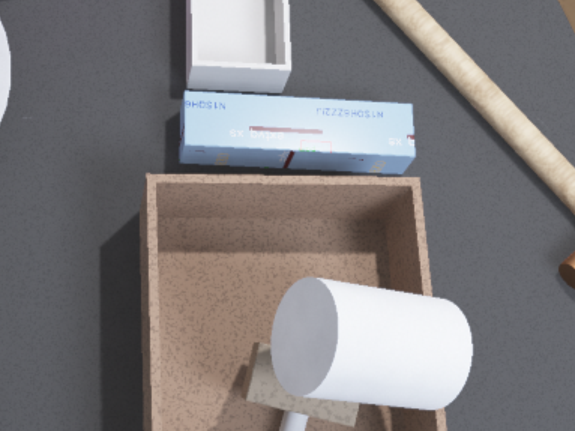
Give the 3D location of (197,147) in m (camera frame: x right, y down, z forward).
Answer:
(-0.068, -0.051, 0.844)

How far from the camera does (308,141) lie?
858mm

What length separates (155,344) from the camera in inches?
29.14

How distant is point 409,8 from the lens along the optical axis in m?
0.931

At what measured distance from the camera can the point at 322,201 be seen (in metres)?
0.839

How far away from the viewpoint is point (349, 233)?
2.869 feet

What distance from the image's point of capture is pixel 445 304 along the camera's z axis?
736 mm

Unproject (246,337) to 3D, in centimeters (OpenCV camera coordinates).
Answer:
(-3.0, 9.1, 82.9)

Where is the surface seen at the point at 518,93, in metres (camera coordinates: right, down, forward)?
(0.194, -0.102, 0.952)

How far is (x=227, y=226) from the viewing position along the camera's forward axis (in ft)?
2.812

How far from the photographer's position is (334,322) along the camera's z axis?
671 millimetres

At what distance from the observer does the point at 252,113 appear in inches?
33.74
